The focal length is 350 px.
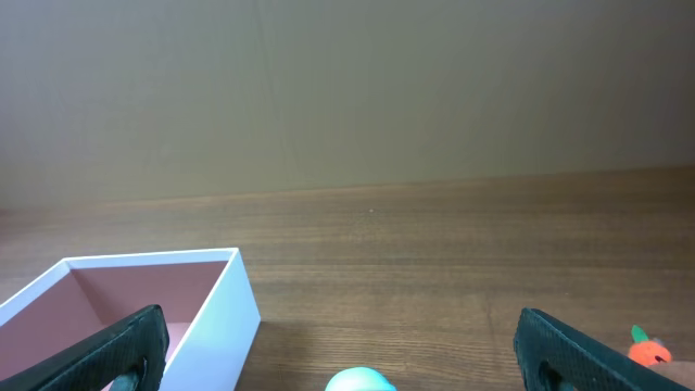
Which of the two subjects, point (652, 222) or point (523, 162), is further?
point (523, 162)

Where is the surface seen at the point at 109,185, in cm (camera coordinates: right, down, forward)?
(-48.6, -1.9, 72.2)

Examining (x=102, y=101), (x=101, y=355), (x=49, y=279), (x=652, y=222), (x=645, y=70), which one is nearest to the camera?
(x=101, y=355)

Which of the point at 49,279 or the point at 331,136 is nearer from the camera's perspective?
the point at 49,279

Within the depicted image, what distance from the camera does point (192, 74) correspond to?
593 millimetres

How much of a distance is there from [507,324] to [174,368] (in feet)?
0.908

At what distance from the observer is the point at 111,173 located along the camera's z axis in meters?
0.709

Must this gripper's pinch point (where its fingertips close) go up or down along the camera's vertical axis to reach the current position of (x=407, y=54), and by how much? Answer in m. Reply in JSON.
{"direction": "up", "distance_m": 0.246}

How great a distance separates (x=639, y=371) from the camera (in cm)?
6.2

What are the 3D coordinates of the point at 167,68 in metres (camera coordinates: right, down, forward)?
(-0.300, -0.213, 0.595)

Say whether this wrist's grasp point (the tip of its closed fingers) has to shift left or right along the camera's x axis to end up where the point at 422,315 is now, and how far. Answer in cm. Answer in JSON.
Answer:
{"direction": "right", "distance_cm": 7.7}

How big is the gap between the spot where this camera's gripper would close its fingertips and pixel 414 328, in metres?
0.262

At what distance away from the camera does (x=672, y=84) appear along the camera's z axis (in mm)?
498

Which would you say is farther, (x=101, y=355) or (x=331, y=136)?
(x=331, y=136)

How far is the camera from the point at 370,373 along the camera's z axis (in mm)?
247

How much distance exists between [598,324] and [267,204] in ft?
1.593

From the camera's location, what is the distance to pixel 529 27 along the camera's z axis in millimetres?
492

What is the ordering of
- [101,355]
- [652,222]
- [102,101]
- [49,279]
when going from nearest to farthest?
[101,355] → [49,279] → [652,222] → [102,101]

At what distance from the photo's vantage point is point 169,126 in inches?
25.28

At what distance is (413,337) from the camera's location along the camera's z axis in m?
0.322

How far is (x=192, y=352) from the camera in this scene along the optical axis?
24.0 centimetres

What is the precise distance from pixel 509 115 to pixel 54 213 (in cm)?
88.7

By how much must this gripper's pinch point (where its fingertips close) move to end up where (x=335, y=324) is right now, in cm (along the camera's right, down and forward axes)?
(-0.9, 9.4, 25.3)

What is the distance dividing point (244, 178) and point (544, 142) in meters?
0.523

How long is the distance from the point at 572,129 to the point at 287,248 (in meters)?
0.473

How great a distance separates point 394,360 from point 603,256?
0.267 metres

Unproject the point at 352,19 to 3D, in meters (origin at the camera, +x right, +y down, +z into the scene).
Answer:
(0.012, -0.260, 0.521)
